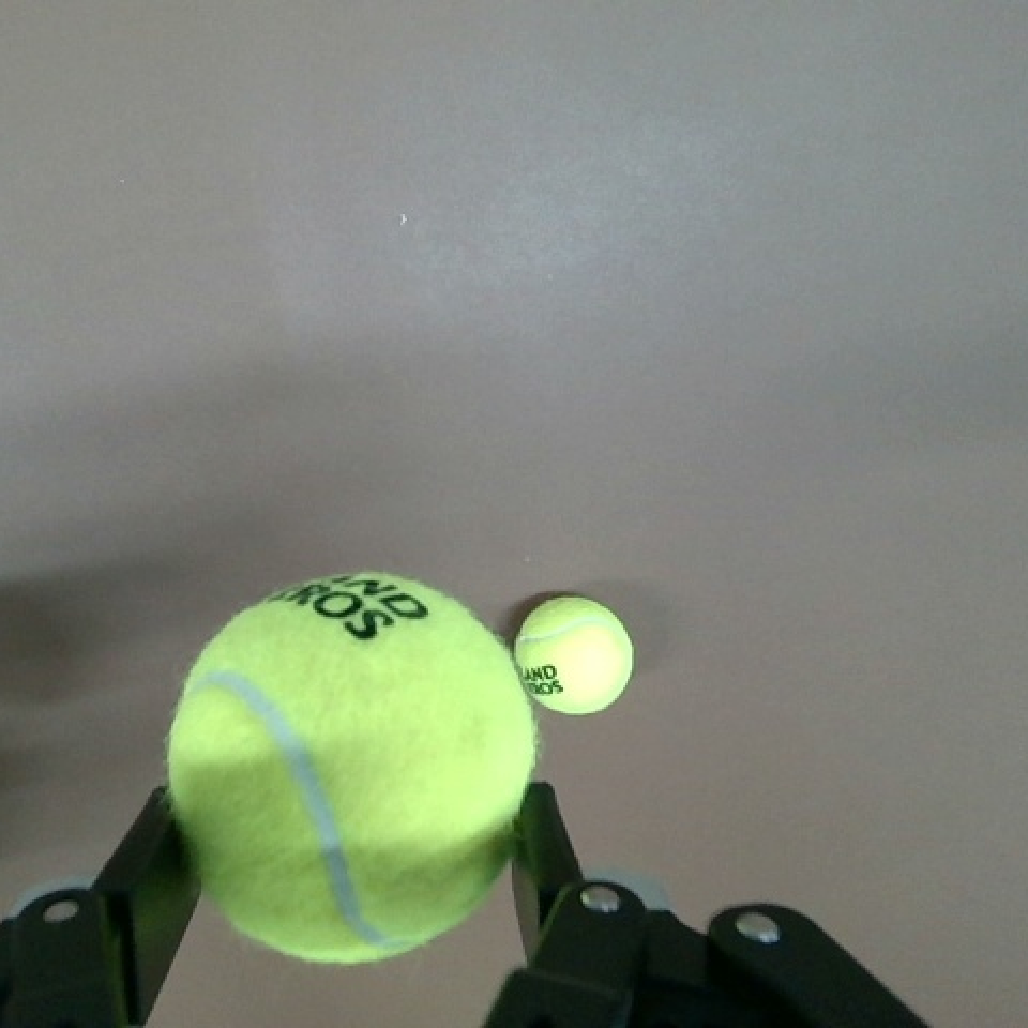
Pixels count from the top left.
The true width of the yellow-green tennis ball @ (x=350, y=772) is 6.1 cm.
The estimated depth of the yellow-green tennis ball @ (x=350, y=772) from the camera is 12.6 cm.
